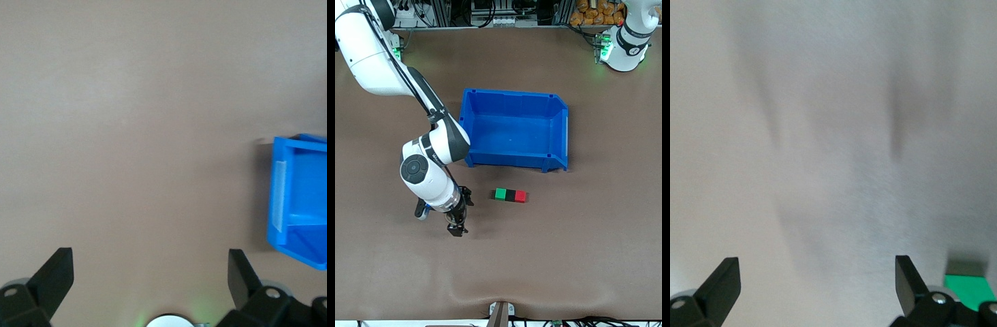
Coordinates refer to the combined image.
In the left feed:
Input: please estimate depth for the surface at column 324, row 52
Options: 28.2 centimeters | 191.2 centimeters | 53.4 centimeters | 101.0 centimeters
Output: 53.4 centimeters
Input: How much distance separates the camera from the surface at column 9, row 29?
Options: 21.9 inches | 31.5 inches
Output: 21.9 inches
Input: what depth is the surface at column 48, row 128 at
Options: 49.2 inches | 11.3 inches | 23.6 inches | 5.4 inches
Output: 23.6 inches
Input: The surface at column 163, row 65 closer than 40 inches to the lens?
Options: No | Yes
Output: Yes
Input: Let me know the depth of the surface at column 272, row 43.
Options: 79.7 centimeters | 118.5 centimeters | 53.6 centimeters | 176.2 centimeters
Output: 53.6 centimeters
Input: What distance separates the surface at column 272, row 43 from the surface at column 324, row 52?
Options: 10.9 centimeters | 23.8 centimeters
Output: 10.9 centimeters
